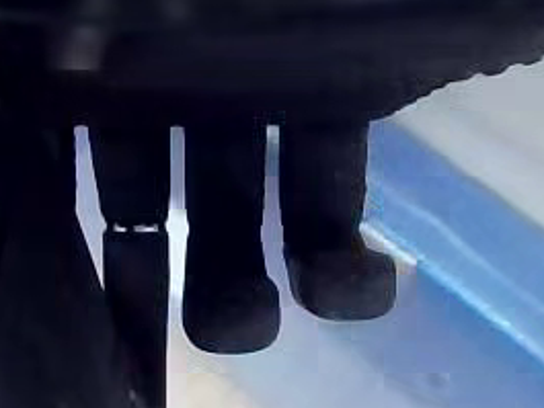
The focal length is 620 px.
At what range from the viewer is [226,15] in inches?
2.08

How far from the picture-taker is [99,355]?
7.7cm

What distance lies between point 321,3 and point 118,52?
0.018 metres

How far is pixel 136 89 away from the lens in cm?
7.1

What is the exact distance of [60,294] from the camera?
0.068 m

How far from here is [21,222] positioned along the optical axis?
0.202 feet

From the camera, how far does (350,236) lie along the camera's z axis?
13.5cm

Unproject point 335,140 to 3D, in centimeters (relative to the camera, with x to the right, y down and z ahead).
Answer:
(1.1, -1.2, 12.6)

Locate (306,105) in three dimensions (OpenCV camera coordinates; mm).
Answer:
(4, -12, 83)

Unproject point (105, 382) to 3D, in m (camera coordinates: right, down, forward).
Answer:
(-0.022, 0.024, 0.079)

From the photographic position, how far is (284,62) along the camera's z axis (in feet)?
0.207

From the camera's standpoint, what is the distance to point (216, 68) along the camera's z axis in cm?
6.3

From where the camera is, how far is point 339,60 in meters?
0.065
